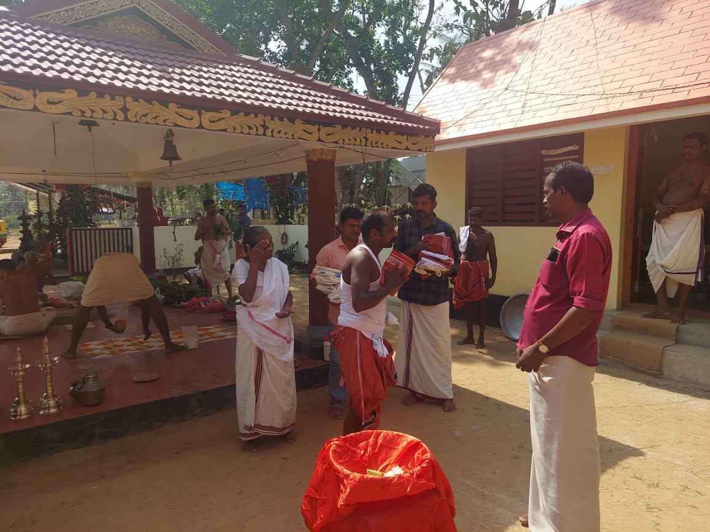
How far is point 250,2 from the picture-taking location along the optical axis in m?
14.2

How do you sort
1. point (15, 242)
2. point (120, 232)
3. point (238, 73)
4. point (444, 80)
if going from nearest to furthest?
point (238, 73) → point (444, 80) → point (120, 232) → point (15, 242)

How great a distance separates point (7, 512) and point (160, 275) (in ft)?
23.3

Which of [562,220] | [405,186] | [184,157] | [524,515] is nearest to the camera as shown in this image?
[562,220]

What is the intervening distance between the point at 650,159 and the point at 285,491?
8.27m

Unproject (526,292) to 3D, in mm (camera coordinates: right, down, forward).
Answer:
(2550, 392, 7062)

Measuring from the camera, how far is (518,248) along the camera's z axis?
7309 mm

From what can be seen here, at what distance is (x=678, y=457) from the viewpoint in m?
3.53

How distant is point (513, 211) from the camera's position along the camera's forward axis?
740 cm

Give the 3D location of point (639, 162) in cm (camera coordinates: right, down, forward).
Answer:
(367, -133, 614)

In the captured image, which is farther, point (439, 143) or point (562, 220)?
point (439, 143)

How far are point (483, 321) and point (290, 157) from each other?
353cm

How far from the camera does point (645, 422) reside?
4.14m

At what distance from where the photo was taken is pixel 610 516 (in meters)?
2.83

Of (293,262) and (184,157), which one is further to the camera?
(293,262)

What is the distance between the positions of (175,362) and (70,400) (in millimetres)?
1237

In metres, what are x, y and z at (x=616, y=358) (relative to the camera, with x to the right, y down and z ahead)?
(3.13, 1.11, 5.69)

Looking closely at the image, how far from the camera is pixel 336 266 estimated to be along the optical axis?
13.6 feet

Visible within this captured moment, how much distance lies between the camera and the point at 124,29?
198 inches

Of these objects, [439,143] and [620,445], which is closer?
[620,445]

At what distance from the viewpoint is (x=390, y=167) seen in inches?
577

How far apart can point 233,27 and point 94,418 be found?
46.3 ft

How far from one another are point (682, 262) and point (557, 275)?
13.4 feet
